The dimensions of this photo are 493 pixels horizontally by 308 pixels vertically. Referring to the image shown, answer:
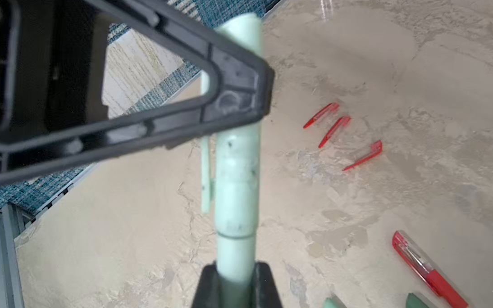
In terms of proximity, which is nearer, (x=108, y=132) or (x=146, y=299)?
(x=108, y=132)

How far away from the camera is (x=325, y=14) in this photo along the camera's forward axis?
1.598 ft

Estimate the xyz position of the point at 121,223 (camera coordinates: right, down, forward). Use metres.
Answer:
(-0.161, 0.082, 0.401)

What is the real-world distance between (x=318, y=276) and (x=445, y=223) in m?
0.122

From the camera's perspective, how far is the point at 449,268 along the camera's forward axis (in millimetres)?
274

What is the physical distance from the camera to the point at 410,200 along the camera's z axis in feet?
1.013

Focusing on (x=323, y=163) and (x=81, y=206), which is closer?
(x=323, y=163)

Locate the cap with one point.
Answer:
[237,164]

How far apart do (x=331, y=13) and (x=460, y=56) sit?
195mm

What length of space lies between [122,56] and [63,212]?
238 millimetres

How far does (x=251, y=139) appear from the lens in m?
0.083

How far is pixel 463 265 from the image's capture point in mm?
272

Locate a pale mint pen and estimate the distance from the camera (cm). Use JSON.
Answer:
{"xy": [235, 249], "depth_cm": 8.6}

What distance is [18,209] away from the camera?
507 millimetres

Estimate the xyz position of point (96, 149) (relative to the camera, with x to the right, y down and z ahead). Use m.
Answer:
(-0.038, -0.001, 0.076)

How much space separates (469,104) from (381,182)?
0.129m

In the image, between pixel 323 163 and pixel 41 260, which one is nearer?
pixel 323 163

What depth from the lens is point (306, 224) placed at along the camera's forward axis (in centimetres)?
32.8

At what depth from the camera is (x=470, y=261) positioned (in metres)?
0.272
